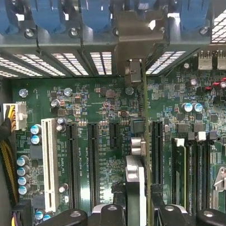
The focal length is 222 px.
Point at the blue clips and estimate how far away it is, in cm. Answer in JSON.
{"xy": [95, 7], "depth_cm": 8.8}
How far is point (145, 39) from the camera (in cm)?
10.2
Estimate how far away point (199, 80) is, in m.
0.214
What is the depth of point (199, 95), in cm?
21.6
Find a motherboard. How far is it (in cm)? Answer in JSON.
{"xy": [97, 100], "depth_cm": 21.2}
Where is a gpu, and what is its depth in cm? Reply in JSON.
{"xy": [135, 178], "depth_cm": 12.8}
